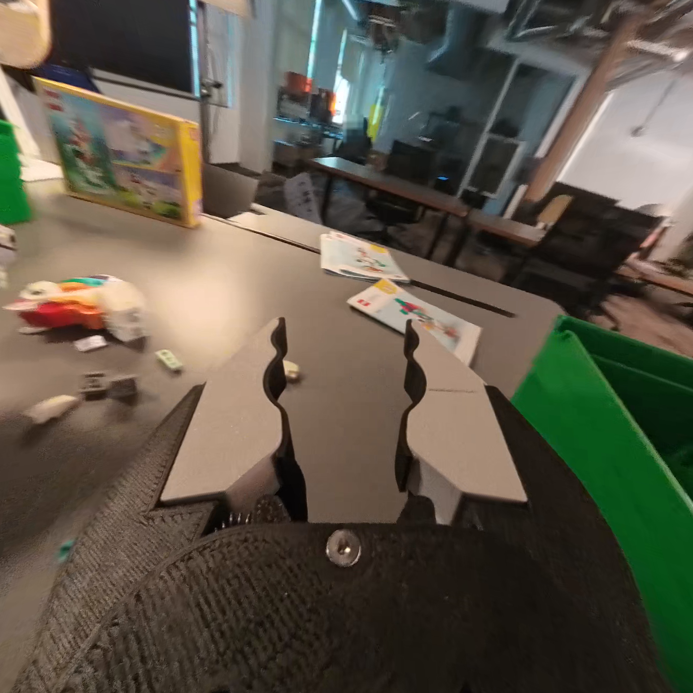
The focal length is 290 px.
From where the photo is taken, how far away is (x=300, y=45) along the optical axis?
184.33 inches

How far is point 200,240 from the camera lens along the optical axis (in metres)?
0.45

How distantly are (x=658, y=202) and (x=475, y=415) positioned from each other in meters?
7.39

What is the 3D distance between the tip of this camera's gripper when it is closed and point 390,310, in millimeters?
261

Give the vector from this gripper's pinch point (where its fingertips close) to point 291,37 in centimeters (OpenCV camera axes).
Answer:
(-84.5, -470.2, 428.1)

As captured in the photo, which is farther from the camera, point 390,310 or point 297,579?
point 390,310

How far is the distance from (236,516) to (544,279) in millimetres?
2217

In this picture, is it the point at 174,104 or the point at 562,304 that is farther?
the point at 174,104

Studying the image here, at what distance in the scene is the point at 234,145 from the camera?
4587 millimetres

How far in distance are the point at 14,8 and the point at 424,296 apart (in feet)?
2.18

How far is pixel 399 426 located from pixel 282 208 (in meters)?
3.80

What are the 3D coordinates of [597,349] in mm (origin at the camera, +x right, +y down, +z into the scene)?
(234, 3, 271)

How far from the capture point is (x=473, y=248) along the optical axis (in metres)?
4.38

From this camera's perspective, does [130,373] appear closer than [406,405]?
Yes

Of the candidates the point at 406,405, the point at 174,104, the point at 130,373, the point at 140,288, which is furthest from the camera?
the point at 174,104

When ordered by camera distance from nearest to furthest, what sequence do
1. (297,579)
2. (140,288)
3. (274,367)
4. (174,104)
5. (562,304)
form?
1. (297,579)
2. (274,367)
3. (140,288)
4. (562,304)
5. (174,104)

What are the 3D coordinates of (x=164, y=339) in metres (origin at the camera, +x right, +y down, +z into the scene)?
(-0.166, -0.007, 0.265)

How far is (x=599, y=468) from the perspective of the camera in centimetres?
17.0

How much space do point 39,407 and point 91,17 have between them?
2.07 metres

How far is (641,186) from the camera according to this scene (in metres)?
4.80

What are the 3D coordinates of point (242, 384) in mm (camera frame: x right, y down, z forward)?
(-33, 12, 93)

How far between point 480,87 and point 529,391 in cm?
640.5

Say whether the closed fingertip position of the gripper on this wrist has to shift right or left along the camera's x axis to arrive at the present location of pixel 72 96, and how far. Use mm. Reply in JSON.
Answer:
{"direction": "left", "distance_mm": 363}

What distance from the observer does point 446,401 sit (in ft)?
0.28

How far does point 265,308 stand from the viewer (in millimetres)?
345

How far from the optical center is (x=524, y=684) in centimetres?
3.7

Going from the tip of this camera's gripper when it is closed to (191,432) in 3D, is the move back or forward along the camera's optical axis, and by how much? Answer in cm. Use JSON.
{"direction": "back", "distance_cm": 7.7}
